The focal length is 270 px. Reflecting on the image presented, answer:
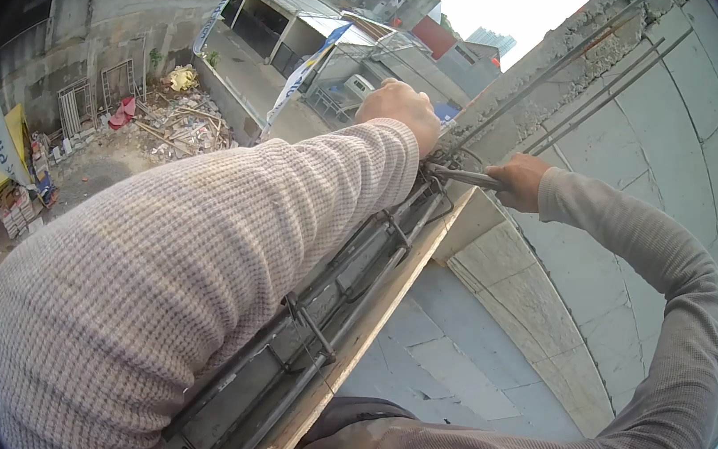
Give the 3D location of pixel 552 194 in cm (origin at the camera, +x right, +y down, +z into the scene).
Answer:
(26.0, -4.4, 30.1)

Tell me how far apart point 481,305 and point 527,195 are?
0.42 metres

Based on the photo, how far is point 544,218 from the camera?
13.16 inches

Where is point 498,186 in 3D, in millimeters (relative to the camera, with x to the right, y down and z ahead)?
(216, -60, 383)

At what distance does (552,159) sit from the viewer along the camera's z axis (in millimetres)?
491

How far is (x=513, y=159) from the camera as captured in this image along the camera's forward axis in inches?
13.92

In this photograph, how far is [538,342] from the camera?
604 mm

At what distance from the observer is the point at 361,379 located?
121.3cm

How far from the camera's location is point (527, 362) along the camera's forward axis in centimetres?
65.9

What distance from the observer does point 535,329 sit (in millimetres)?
592

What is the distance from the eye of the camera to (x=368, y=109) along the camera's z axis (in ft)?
0.80

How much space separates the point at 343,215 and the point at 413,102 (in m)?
0.14

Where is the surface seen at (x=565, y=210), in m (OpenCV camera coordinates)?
(0.278, -0.022, 0.292)

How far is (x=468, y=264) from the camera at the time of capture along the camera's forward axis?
24.12 inches
